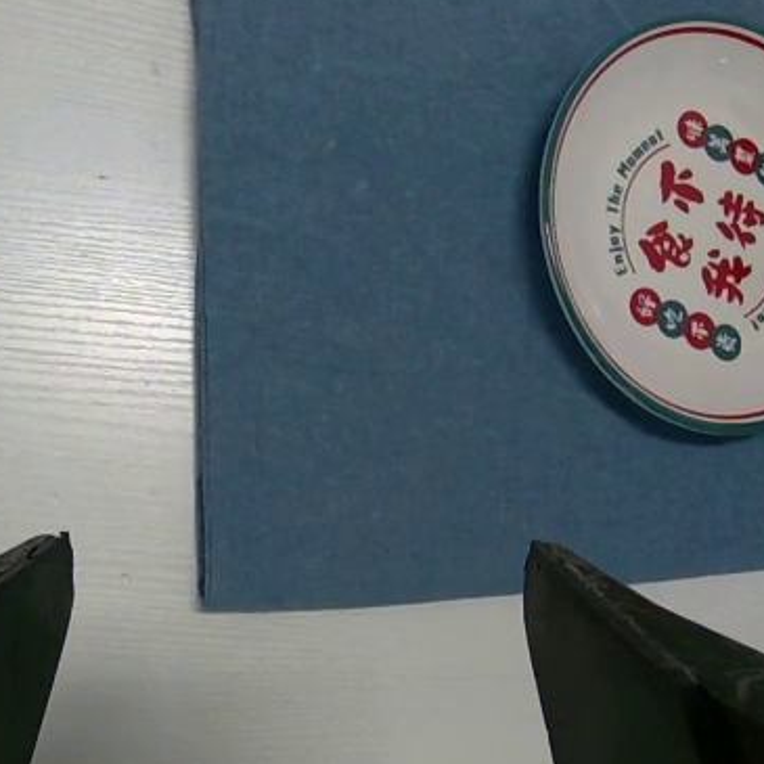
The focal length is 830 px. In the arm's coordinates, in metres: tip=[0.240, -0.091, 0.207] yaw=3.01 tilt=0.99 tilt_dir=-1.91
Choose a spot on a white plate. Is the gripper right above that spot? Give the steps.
White plate: at (712, 214)
Going straight down, the gripper lands at: (167, 535)
Offset right in the picture ~ 0.261 m
Offset up in the picture ~ 0.159 m
Picture right, in the arm's axes = (cos(yaw), sin(yaw)) = (cos(3.01), sin(3.01)) = (-0.991, 0.131)
Picture up, in the arm's axes = (-sin(yaw), cos(yaw)) = (-0.131, -0.991)
Move = offset right * picture right + offset up * picture up = 0.261 * (-0.991, 0.131) + 0.159 * (-0.131, -0.991) = (-0.279, -0.123) m
New position = tip + move = (0.240, -0.091) + (-0.279, -0.123) = (-0.039, -0.214) m
Length of the move = sqrt((-0.279)**2 + (-0.123)**2) = 0.305 m
Lined up (within 0.02 m)? 0.305 >= 0.02, so no
